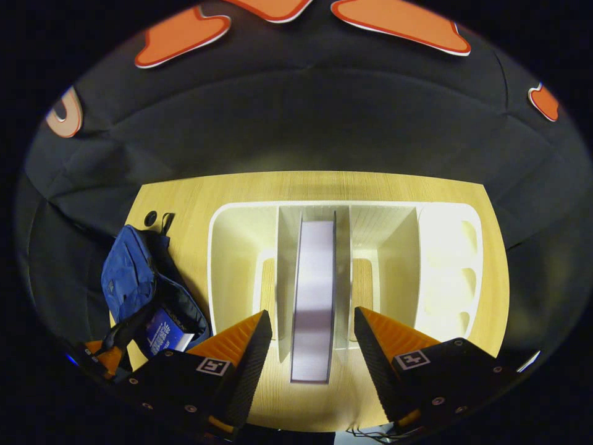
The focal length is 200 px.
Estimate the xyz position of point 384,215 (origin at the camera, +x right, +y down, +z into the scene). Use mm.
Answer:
(105, -10, 220)

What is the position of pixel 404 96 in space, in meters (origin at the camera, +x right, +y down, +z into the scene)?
(0.137, -0.188, 0.178)

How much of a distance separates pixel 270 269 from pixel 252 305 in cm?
8.3

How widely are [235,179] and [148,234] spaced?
0.281 m

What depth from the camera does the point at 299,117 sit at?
0.247 metres

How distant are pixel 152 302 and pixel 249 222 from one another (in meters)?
0.279

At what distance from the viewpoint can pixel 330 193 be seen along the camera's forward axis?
1.392 feet

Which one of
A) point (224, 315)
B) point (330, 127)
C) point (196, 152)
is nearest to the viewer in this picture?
point (224, 315)

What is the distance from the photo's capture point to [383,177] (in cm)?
42.7

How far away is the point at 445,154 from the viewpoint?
28.1cm

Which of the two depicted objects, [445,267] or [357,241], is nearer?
[445,267]

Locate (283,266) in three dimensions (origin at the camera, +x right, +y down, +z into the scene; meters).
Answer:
(-0.015, 0.056, 0.217)

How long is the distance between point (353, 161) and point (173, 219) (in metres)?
0.456

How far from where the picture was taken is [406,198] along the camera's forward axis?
0.397 metres

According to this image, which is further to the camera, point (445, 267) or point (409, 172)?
point (409, 172)

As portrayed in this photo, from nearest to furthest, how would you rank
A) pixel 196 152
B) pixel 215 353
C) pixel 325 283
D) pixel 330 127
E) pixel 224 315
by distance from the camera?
pixel 215 353, pixel 325 283, pixel 224 315, pixel 330 127, pixel 196 152

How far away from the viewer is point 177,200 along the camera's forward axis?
1.541 feet

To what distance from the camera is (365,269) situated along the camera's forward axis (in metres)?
0.332

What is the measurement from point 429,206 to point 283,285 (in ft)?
0.652

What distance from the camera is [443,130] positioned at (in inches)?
8.66

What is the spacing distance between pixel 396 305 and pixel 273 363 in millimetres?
236

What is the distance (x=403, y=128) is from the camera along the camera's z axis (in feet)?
0.800

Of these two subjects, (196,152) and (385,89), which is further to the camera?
(196,152)
